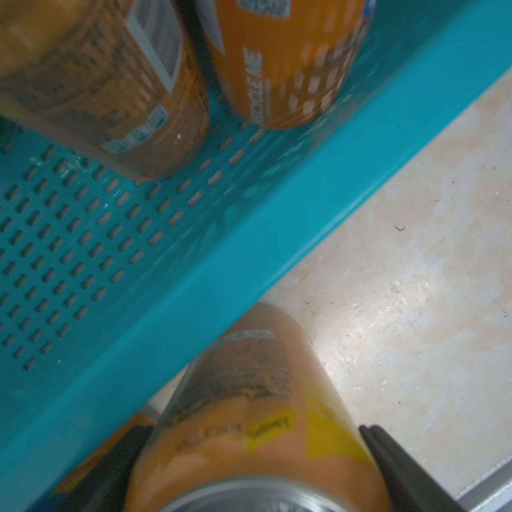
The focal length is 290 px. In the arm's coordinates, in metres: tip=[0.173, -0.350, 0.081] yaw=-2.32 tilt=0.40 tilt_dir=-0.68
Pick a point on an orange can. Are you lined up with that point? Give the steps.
Orange can: at (249, 368)
Going straight down, the gripper lands at: (249, 355)
Error right in the picture ~ 0.001 m
Error up in the picture ~ 0.027 m (measured in the arm's xy plane; from this camera angle, the point appears below the landing spot)
Picture right, in the arm's axes = (cos(yaw), sin(yaw)) = (cos(-2.32), sin(-2.32)) = (-0.681, -0.732)
Picture up, in the arm's axes = (-sin(yaw), cos(yaw)) = (0.732, -0.681)
Move = error right * picture right + error up * picture up = 0.001 * (-0.681, -0.732) + 0.027 * (0.732, -0.681) = (0.019, -0.019) m
New position = tip + move = (0.173, -0.350) + (0.019, -0.019) = (0.192, -0.369) m
Distance to move = sqrt(0.019**2 + (-0.019)**2) = 0.027 m
Lined up (within 0.02 m)? 0.027 >= 0.02, so no
